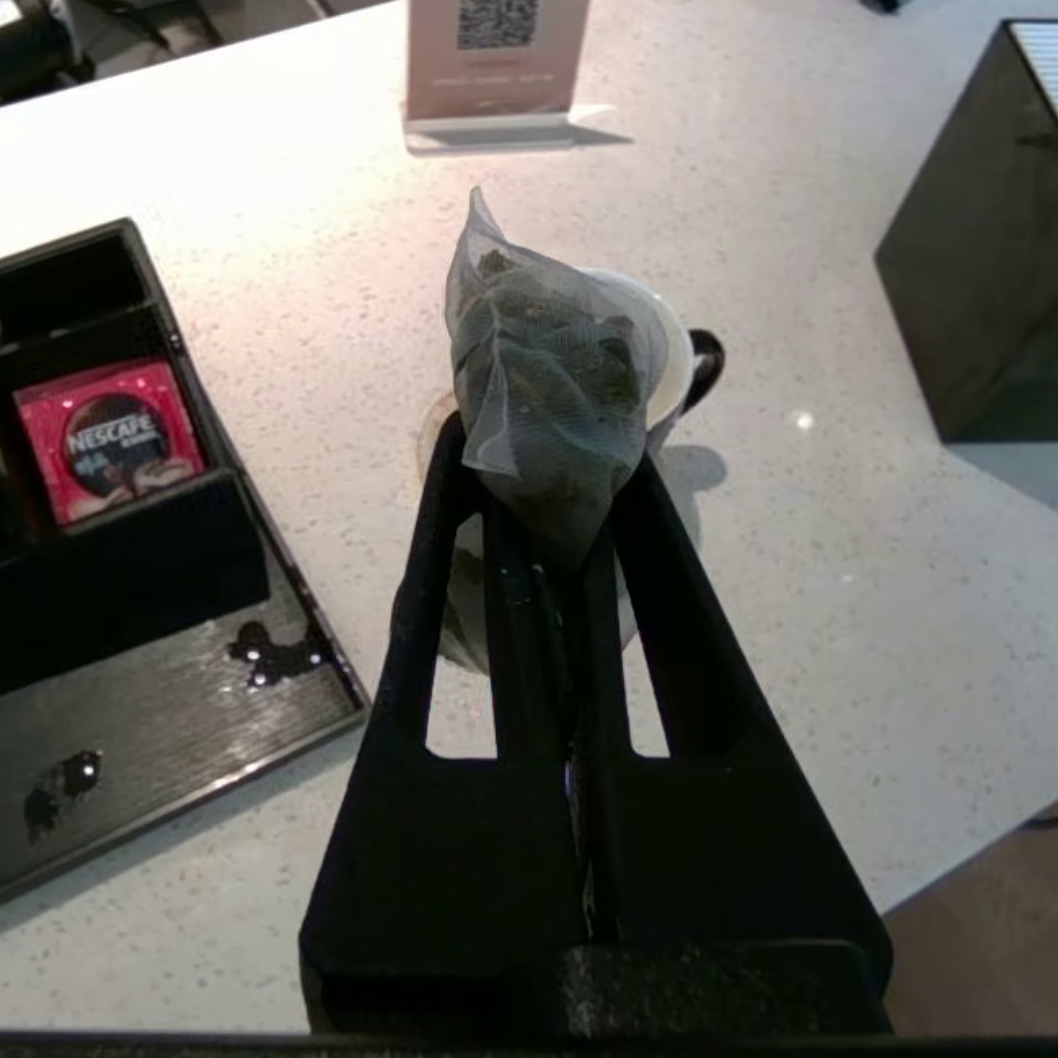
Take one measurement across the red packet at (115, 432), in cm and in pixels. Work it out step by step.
Real size ≈ 6.5 cm
Endpoints: (38, 459), (184, 408)
Size in pixels = √((184 − 38)² + (459 − 408)²) = 155 px
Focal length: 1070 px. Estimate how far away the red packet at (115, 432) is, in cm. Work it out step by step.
Depth = focal length × real size ÷ size in pixels = 1070 × 6.5 ÷ 155 = 44.9 cm
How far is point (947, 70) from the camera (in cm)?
70.5
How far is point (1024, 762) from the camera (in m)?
0.455
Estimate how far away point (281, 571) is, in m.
0.480
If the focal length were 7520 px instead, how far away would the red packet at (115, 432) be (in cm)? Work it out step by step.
Depth = focal length × real size ÷ size in pixels = 7520 × 6.5 ÷ 155 = 315.4 cm
